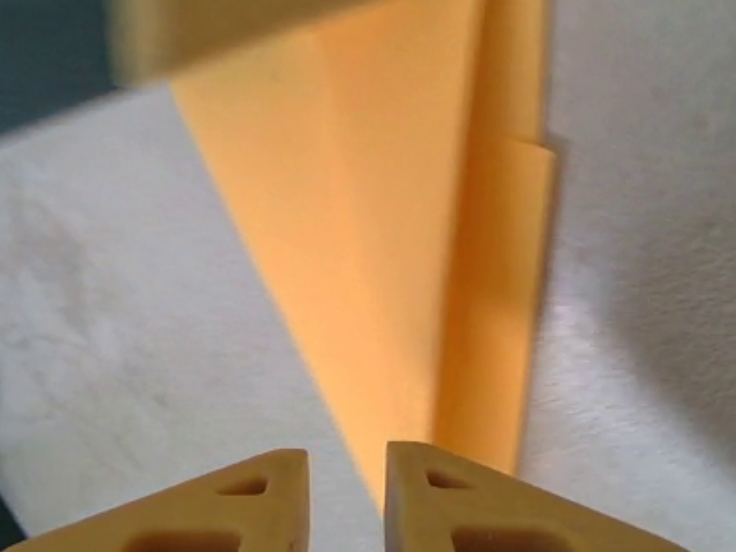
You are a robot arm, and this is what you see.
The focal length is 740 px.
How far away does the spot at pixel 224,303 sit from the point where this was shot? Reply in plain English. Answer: Estimated at 17.6 cm.
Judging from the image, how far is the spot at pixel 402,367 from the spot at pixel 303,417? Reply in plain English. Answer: 3.9 cm or so.
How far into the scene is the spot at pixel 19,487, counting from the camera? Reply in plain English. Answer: About 39.2 cm.
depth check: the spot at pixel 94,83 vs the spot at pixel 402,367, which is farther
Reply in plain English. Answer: It would be the spot at pixel 402,367.
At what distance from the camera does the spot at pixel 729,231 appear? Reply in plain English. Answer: Maybe 8.5 cm.
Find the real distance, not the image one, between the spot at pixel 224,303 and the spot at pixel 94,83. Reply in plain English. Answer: The distance is about 10.5 cm.
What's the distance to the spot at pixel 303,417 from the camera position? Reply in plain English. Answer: Somewhere near 16.4 cm.
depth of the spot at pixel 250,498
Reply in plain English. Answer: Approximately 7.7 cm.
